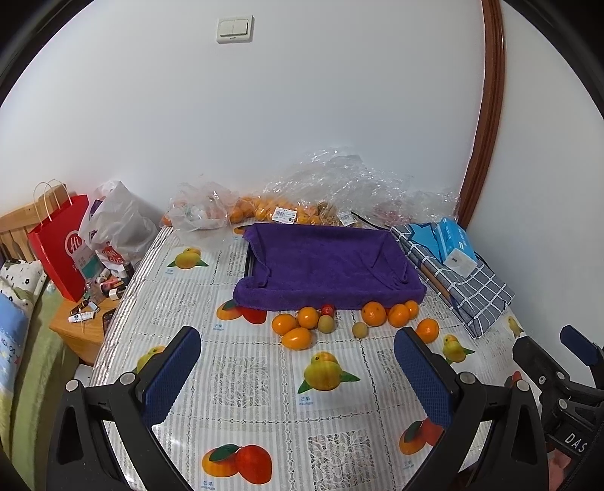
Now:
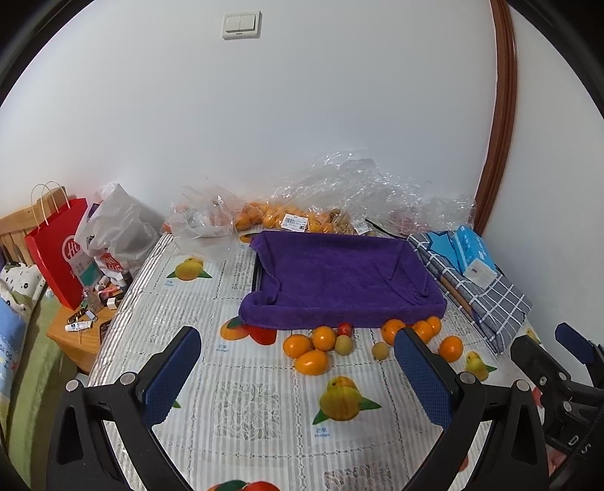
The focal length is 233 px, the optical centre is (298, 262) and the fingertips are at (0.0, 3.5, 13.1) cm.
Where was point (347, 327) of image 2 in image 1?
[330, 308]
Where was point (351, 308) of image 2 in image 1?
[333, 291]
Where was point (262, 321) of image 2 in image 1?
[254, 303]
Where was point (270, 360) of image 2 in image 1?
[260, 337]
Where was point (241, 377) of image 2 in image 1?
[235, 352]
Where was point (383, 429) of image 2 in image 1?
[362, 400]
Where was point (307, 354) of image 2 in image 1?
[292, 330]
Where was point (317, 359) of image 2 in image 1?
[302, 335]
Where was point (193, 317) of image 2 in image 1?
[192, 301]
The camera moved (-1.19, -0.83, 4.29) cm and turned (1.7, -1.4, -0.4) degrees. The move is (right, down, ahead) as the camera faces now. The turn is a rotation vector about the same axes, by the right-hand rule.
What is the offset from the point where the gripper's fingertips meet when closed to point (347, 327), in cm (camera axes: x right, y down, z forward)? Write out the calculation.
Match in image 1: (330, 308)
Lens distortion: too large to triangulate
Estimated depth ≈ 31.6 cm
Right of the camera ≈ 7.1 cm
Down from the camera ≈ 9.3 cm
From the fingertips = (right, down, depth) - fingertips = (7.1, 9.3, 31.6) - (0.0, 3.5, 13.1) = (7.1, 5.8, 18.5) cm
Between the fingers? no
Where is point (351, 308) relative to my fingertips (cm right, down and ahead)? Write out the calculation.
Match in image 1: (333, 291)
Lens distortion: too large to triangulate
Estimated depth ≈ 32.3 cm
Right of the camera ≈ 7.7 cm
Down from the camera ≈ 6.6 cm
From the fingertips = (right, down, depth) - fingertips = (7.7, 6.6, 32.3) - (0.0, 3.5, 13.1) = (7.7, 3.1, 19.2) cm
Between the fingers? no
